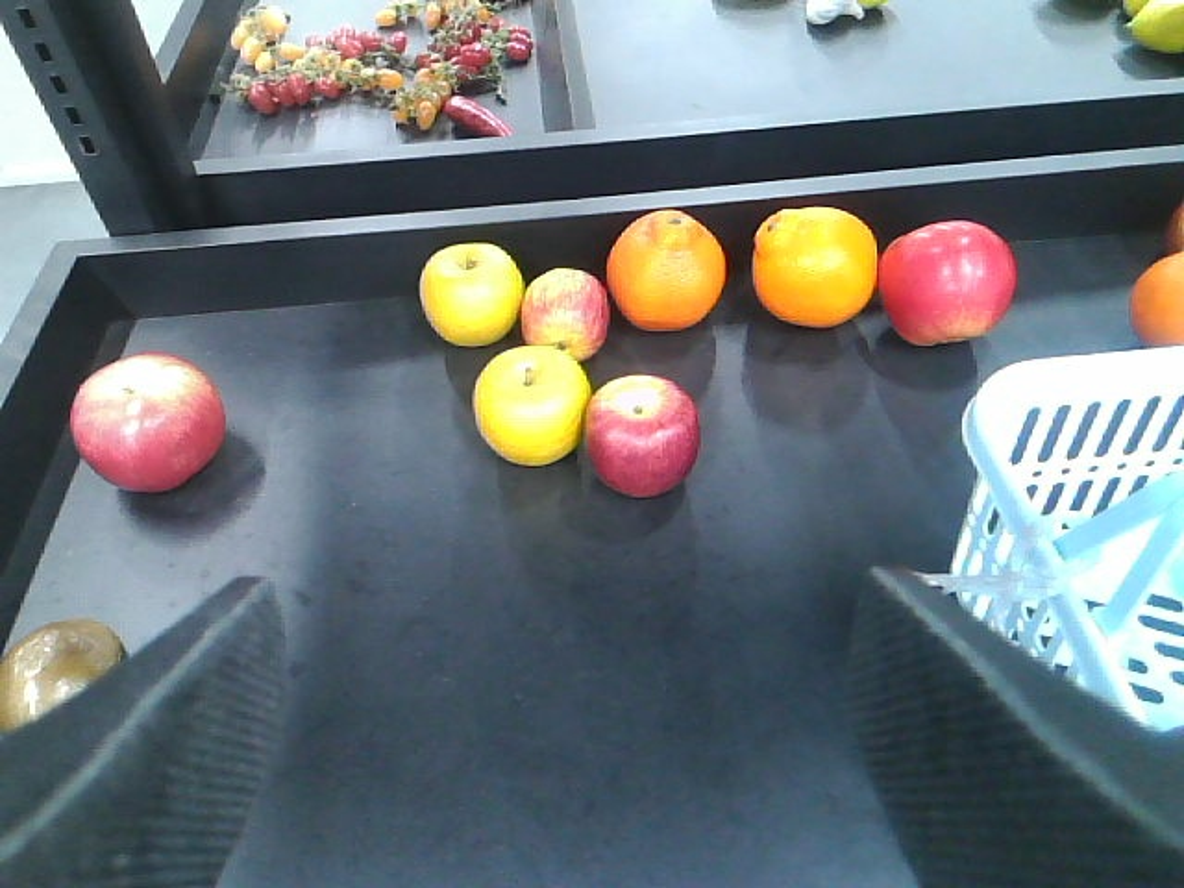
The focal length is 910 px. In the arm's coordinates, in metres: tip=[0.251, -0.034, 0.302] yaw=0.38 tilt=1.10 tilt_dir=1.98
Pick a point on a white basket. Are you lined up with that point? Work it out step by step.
White basket: at (1066, 565)
Going straight down, the gripper lands: below the image
Error right in the image: about 0.199 m
Error up in the image: about 0.145 m
Image right, in the arm's axes = (cos(yaw), sin(yaw)) = (cos(0.38), sin(0.38)) = (0.929, 0.371)
Image up, in the arm's axes = (-sin(yaw), cos(yaw)) = (-0.371, 0.929)
Move = error right * image right + error up * image up = 0.199 * (0.929, 0.371) + 0.145 * (-0.371, 0.929) = (0.131, 0.209) m
New position = tip + move = (0.251, -0.034) + (0.131, 0.209) = (0.382, 0.175) m
Length of the move = sqrt(0.131^2 + 0.209^2) = 0.247 m
Lined up (within 0.02 m)? 0.247 >= 0.02, so no
